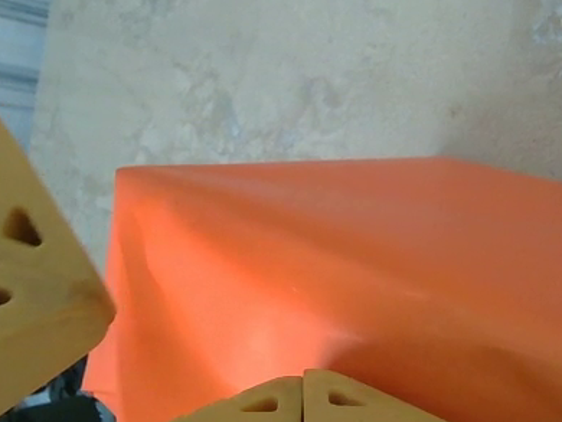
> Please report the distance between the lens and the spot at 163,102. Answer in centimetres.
41.8 centimetres
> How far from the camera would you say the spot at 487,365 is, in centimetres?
7.3 centimetres
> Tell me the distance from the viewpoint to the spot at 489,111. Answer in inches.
9.2 inches
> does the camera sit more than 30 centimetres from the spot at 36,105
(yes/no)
yes
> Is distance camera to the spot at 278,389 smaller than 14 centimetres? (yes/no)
yes
